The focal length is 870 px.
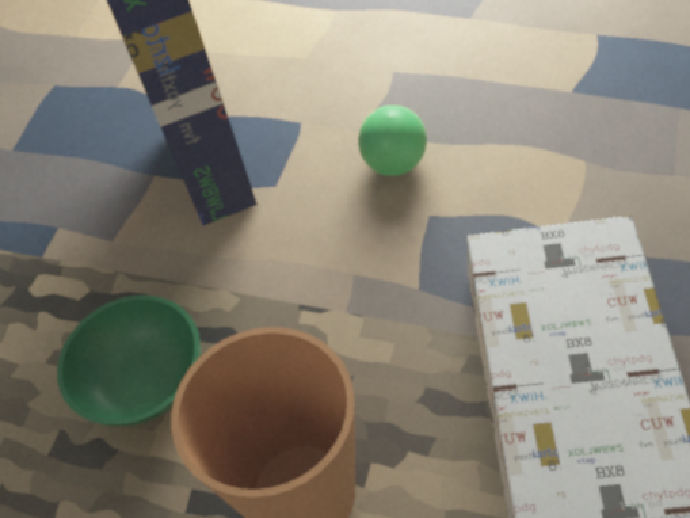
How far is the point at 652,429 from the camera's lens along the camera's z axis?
15.37 inches

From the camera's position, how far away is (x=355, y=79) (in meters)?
0.607

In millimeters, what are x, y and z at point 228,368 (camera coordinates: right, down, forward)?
(-52, 48, 383)

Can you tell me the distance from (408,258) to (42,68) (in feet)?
1.102

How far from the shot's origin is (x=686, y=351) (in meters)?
0.455

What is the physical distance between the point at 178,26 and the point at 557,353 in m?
0.246

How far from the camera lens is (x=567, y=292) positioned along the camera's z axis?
0.438 m

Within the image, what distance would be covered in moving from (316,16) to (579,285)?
32.0 centimetres

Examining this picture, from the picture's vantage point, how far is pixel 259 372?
39.4cm

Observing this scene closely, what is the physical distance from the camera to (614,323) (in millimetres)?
424

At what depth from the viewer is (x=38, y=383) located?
1.618ft

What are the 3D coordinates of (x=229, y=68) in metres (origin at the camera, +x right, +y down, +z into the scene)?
(-0.083, -0.138, 0.631)

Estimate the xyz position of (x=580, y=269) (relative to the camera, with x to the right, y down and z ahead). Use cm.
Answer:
(12.0, 0.5, 44.5)

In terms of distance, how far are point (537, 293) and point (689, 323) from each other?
92mm

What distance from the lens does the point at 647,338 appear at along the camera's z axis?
417mm

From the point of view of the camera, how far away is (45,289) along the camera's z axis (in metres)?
0.532
